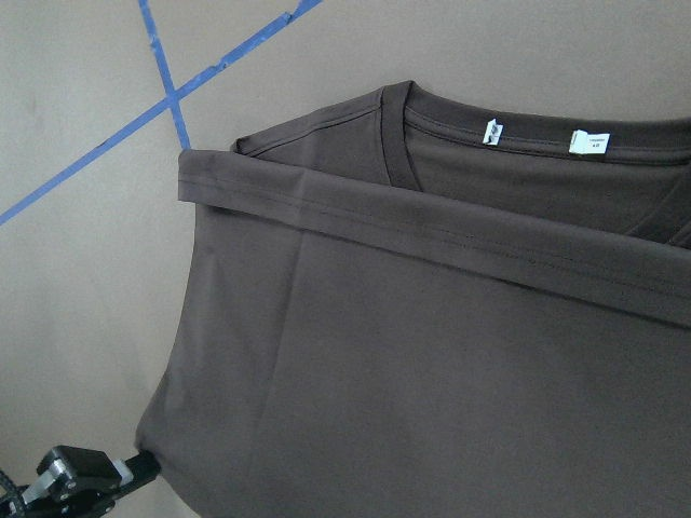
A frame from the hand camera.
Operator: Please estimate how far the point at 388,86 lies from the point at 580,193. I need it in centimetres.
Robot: About 14.0 cm.
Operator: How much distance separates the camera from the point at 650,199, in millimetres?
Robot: About 267 mm.
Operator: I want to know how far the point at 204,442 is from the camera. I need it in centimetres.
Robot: About 39.6 cm.
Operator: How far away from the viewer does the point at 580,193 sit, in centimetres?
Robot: About 28.3 cm.
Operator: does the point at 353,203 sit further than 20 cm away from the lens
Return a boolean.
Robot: True
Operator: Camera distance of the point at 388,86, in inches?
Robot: About 13.1 in.
